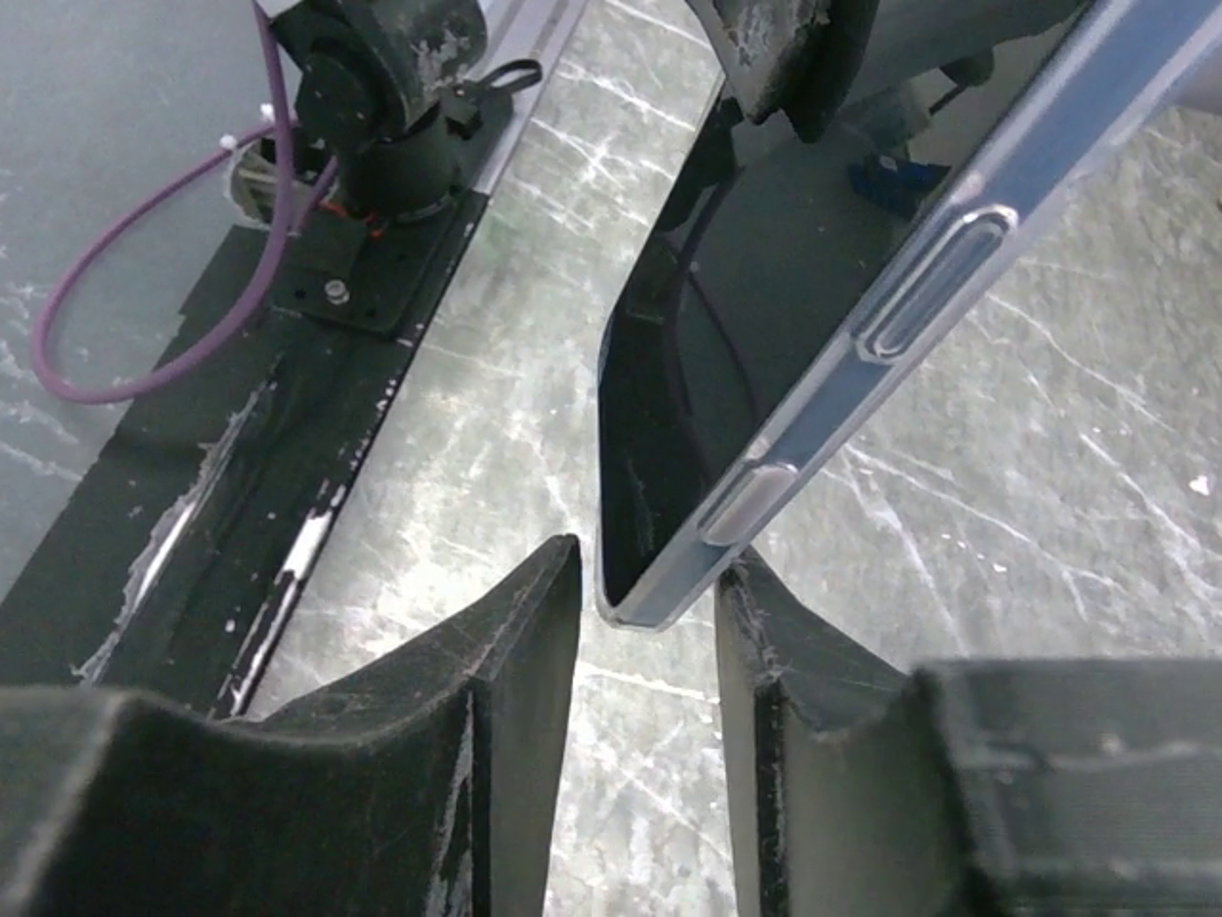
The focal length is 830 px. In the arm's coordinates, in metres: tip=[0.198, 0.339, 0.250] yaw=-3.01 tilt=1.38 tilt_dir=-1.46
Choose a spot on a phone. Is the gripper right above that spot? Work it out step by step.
Phone: at (852, 214)
Going straight down, the gripper lands at: (647, 558)
Gap right in the image ≈ 0.016 m
Gap up in the image ≈ 0.010 m
Image right, in the arm's axes = (cos(yaw), sin(yaw)) = (cos(-3.01), sin(-3.01)) = (-0.991, -0.131)
Image up, in the arm's axes = (-sin(yaw), cos(yaw)) = (0.131, -0.991)
Move = gap right × image right + gap up × image up = 0.016 × (-0.991, -0.131) + 0.010 × (0.131, -0.991) = (-0.015, -0.012) m
Target = tip + move = (0.198, 0.339) + (-0.015, -0.012) = (0.183, 0.327) m
Distance to move = √((-0.015)² + (-0.012)²) = 0.019 m
Lined up (within 0.02 m)? 0.019 < 0.02, so yes
